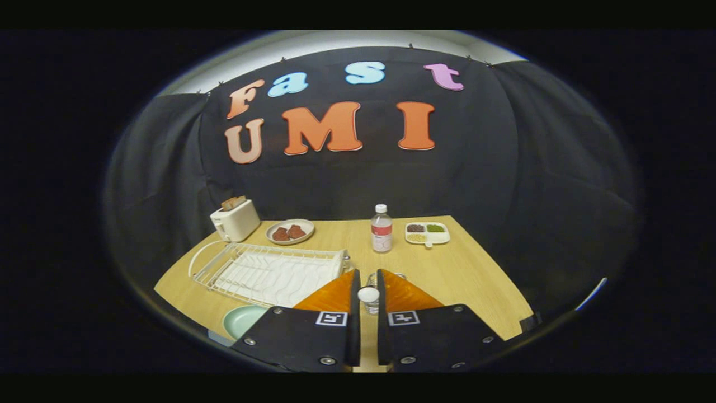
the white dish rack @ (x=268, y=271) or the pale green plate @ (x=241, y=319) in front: The pale green plate.
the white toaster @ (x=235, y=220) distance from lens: 59.9 cm.
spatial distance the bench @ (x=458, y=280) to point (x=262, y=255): 61.5 cm.
